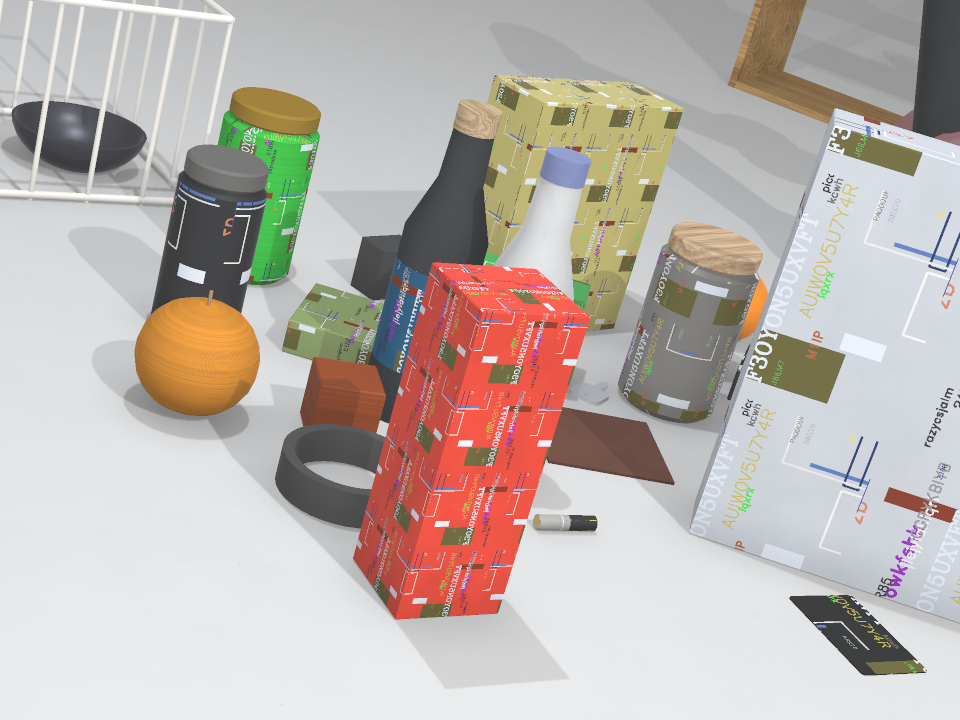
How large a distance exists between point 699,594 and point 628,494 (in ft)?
0.410

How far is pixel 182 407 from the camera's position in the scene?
1.098m

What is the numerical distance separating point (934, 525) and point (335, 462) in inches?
15.80

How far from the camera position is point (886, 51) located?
128.02 inches

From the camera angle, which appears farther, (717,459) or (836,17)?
(836,17)

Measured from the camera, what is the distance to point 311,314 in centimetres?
126.5

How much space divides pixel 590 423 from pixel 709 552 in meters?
0.176

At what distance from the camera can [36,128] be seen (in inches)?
59.79

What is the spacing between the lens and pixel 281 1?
229.7 cm

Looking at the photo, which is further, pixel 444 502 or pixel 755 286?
pixel 755 286

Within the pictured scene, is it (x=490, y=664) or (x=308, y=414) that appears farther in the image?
(x=308, y=414)

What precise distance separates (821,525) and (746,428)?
3.37 inches

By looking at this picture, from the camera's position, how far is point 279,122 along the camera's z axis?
1300mm

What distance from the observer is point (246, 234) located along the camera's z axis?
120.2 centimetres

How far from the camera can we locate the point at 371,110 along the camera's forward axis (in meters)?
1.919

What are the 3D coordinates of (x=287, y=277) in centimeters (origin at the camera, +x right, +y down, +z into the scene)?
(-15.9, -6.8, 139.2)

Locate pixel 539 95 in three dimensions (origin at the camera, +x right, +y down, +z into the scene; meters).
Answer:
(0.046, -0.206, 1.311)
